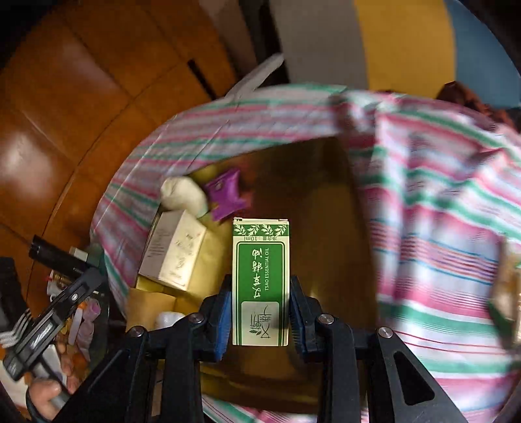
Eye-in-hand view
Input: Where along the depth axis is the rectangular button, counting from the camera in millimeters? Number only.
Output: no rectangular button in view
Input: At which pixel can you see the green oil box, and how far away, in millimeters?
Output: (260, 280), 101 mm
